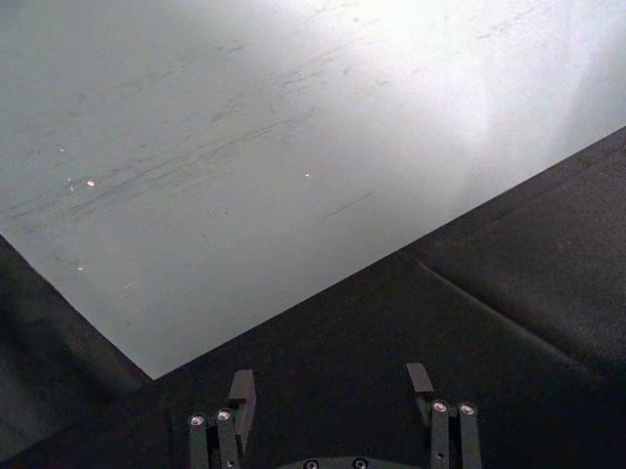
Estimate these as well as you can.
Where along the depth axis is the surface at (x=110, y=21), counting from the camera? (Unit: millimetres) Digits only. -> 533
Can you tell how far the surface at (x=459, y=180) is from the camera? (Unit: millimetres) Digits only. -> 808
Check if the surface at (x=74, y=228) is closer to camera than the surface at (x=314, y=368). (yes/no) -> No
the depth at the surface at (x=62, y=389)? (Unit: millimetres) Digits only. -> 529
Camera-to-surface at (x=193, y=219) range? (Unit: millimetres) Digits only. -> 643
